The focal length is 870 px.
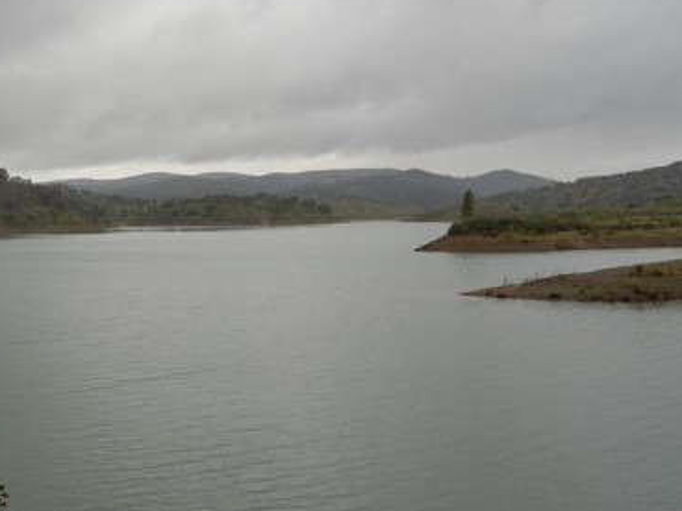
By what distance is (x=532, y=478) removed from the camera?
57.9 ft

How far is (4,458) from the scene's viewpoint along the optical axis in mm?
15792

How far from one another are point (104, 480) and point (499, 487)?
22.3 feet

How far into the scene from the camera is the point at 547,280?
52225mm

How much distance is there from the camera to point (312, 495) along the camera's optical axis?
613 inches

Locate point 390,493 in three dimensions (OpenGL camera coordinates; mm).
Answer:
(554, -4014, -16131)

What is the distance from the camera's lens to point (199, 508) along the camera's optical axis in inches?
563

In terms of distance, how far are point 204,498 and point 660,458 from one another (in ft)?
30.2

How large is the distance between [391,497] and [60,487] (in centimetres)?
556

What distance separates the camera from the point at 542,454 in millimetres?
19445

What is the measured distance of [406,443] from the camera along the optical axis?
19602 mm

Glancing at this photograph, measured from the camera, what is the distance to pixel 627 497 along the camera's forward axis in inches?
664

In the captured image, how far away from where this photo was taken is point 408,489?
53.8ft

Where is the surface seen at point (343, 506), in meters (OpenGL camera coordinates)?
(-0.18, -4.05, -15.19)

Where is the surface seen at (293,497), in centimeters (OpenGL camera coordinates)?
(-98, -403, -1537)

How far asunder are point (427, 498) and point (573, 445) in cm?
541

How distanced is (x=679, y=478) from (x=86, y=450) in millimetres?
10506
